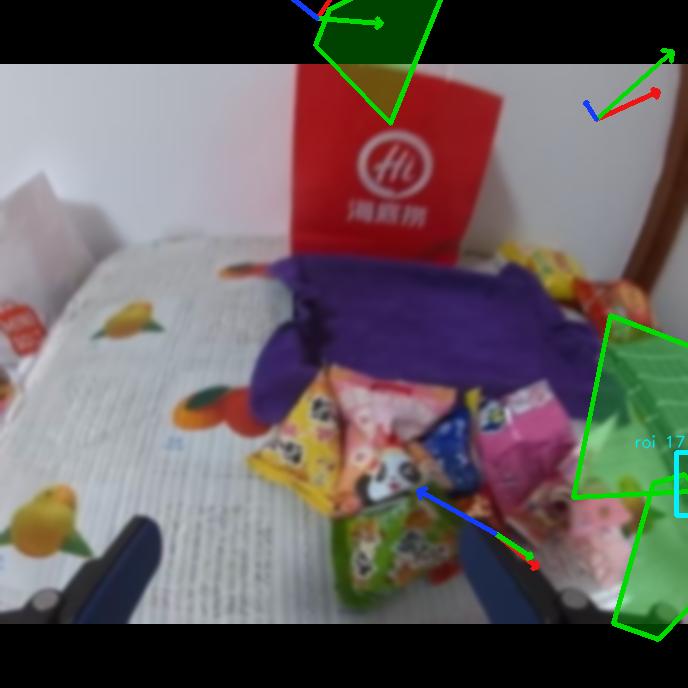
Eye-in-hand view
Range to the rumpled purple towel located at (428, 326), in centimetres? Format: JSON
{"estimate_cm": 40.6}

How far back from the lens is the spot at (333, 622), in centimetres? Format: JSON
{"estimate_cm": 16.8}

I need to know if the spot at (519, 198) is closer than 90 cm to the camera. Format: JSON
{"estimate": true}

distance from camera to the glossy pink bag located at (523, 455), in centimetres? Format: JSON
{"estimate_cm": 24.7}

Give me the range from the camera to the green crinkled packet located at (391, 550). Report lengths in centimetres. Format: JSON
{"estimate_cm": 17.0}

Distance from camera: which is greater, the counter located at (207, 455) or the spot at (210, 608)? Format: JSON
{"estimate": "counter located at (207, 455)"}

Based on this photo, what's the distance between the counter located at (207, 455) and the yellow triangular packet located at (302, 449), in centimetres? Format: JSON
{"estimate_cm": 7.7}

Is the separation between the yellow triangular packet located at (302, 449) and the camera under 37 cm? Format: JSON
{"estimate": true}

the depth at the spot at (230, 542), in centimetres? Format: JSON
{"estimate_cm": 20.3}

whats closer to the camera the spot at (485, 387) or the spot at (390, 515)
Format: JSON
{"estimate": "spot at (390, 515)"}

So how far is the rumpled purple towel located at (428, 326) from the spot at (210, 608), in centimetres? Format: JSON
{"estimate_cm": 33.9}

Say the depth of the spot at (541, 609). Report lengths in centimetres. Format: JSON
{"estimate_cm": 5.7}

